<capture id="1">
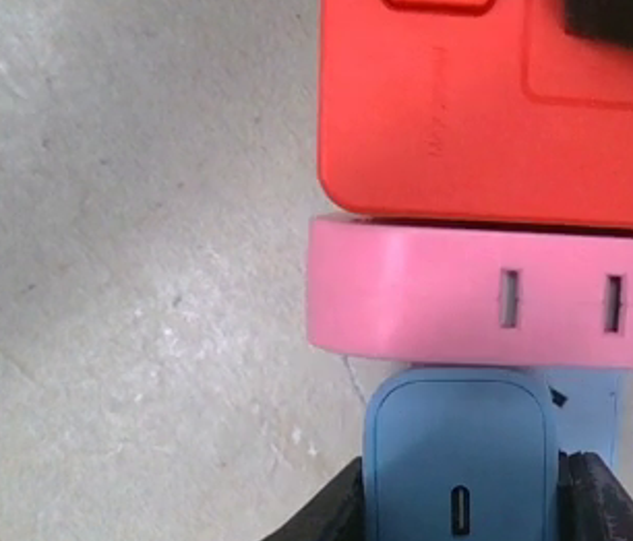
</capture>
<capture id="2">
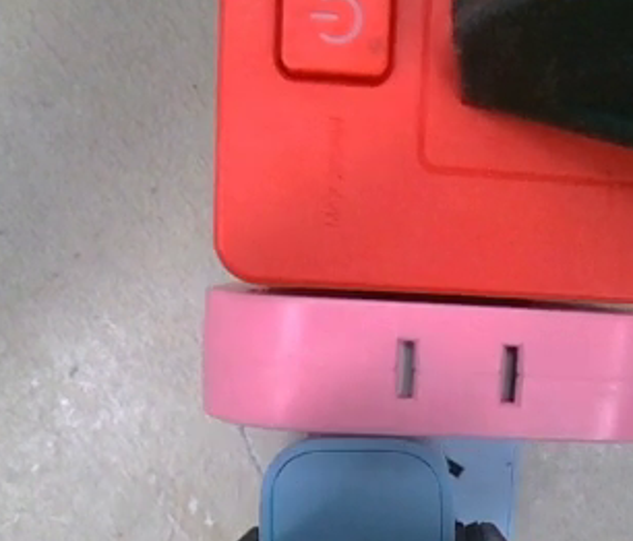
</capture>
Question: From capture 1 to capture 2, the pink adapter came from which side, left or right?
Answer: right

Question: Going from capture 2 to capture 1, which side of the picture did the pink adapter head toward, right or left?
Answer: right

